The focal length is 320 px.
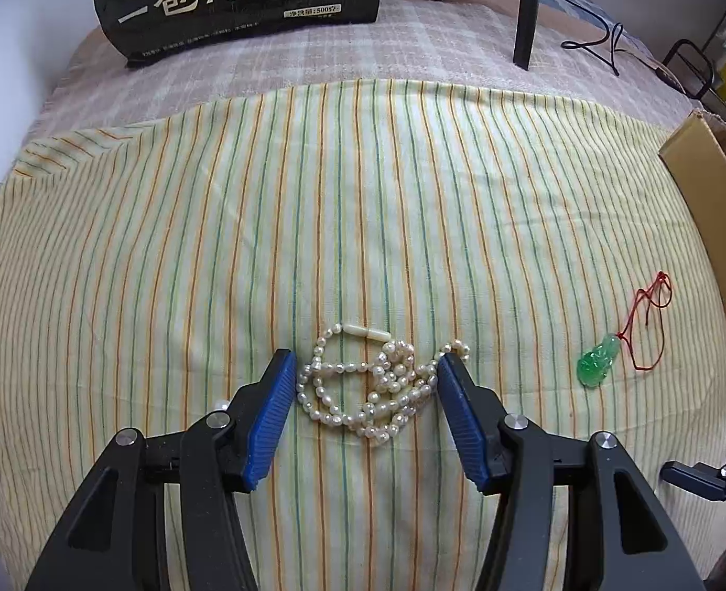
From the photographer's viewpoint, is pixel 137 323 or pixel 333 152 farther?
pixel 333 152

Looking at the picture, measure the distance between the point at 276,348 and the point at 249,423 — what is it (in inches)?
1.75

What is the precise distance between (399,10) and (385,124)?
7.10 inches

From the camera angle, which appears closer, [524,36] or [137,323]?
[137,323]

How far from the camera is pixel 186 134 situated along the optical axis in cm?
14.4

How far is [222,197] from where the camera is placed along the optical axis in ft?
0.444

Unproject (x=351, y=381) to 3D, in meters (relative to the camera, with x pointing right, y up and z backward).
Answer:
(-0.004, -0.032, -0.117)

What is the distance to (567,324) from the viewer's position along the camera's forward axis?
128 mm

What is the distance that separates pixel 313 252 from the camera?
0.131m

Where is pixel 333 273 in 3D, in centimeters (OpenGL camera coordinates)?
(-1.2, 0.9, -12.9)

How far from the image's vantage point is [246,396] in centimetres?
8.8

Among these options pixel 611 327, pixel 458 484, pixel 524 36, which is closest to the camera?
pixel 458 484

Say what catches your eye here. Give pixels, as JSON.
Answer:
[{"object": "small pearl", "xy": [218, 405]}]

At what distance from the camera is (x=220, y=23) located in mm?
167

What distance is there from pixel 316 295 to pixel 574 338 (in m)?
0.118

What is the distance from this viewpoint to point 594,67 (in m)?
0.212

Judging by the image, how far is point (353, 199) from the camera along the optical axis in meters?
0.139

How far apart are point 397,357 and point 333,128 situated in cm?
11.8
